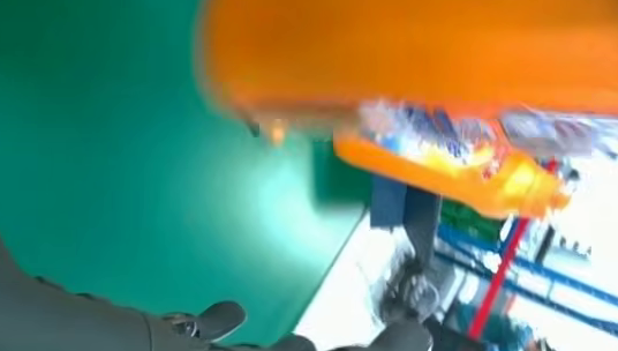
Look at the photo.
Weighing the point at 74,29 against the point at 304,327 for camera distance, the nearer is the point at 74,29.
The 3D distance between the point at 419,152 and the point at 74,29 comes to 34.2 cm.
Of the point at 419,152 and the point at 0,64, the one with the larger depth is the point at 419,152.
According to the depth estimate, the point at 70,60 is 31.7 cm from the camera.
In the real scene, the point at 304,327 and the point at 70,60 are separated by 52.2 cm, point to point.
